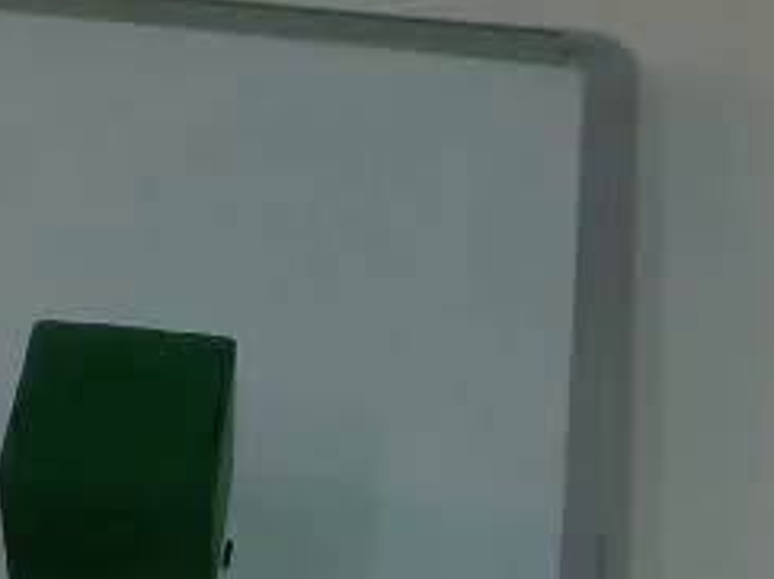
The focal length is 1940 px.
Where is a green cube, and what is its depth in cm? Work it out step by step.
Pixel: (113, 475)
Edge pixels: (2, 458), (228, 481)
Size in pixels = √((228 - 2)² + (481 - 458)²) = 227 px
Actual size ≈ 5.1 cm
Depth = focal length × actual size / size in pixels = 1940 × 5.1 / 227 = 43.6 cm
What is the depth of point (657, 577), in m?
0.483
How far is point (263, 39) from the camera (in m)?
0.615
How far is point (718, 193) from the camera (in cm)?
57.6
